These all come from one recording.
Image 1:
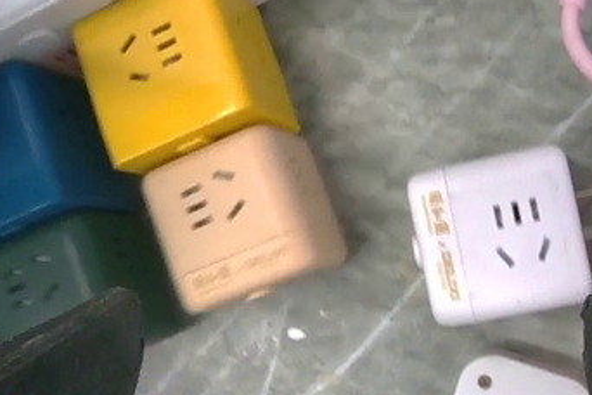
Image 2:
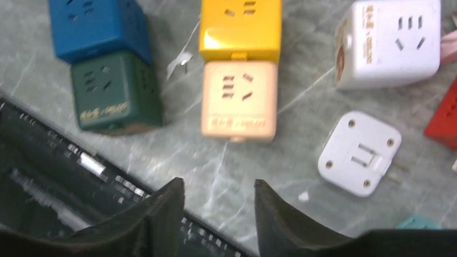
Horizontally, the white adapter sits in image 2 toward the right.
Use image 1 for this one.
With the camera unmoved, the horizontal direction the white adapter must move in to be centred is left.
